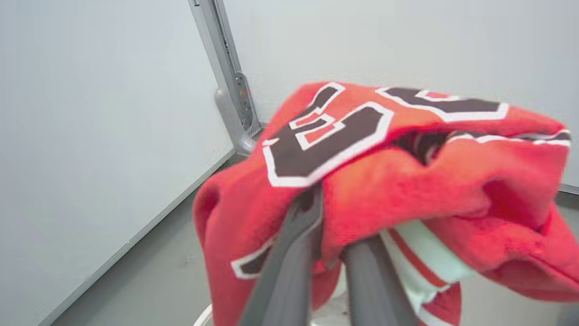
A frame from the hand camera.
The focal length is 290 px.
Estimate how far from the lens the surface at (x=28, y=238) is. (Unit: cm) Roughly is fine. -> approximately 46cm
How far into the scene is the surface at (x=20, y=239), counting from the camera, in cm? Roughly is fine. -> approximately 46cm
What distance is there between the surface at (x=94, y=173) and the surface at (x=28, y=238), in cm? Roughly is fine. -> approximately 13cm
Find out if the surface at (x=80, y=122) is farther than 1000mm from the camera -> nope
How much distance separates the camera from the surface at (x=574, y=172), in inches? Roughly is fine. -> approximately 19in
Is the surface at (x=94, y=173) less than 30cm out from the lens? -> nope
